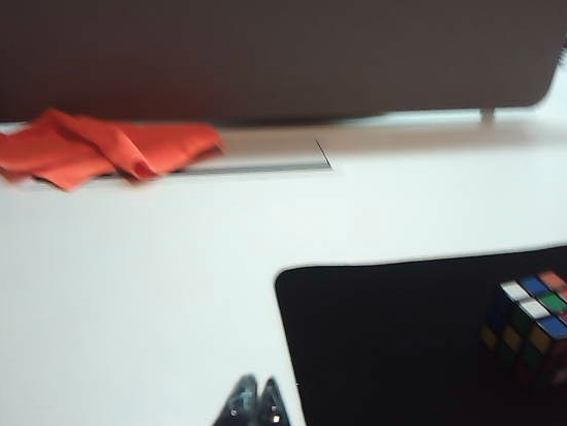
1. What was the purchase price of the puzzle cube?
The price of the puzzle cube cannot be determined from the photo.
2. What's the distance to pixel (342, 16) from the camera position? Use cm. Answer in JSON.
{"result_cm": 64.2}
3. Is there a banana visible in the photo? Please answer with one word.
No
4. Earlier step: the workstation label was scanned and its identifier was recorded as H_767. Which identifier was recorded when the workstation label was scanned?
H_767
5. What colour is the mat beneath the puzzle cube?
The mat is black.
